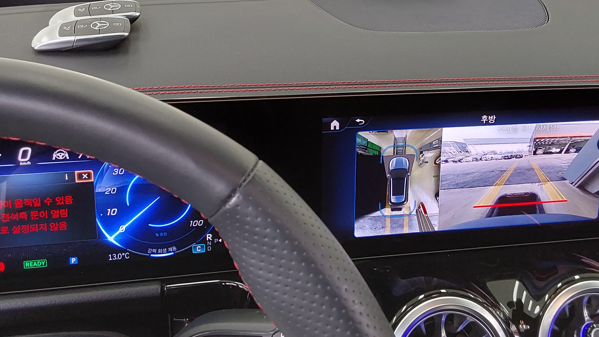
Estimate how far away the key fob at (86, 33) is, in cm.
51.0
